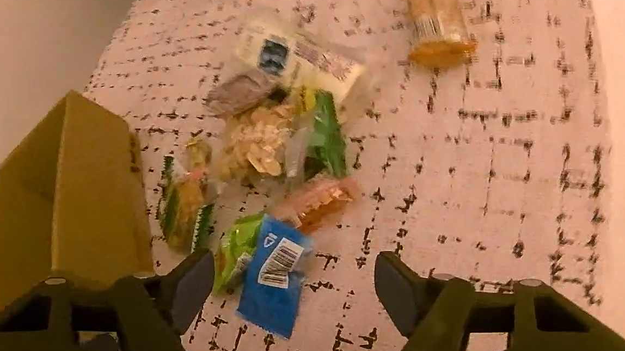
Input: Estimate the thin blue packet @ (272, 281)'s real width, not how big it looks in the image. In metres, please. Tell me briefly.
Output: The physical width of the thin blue packet @ (272, 281) comes out to 0.034 metres.
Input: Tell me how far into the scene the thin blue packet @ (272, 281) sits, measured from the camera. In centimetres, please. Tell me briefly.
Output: The z-distance from the camera to the thin blue packet @ (272, 281) is 22.5 centimetres.
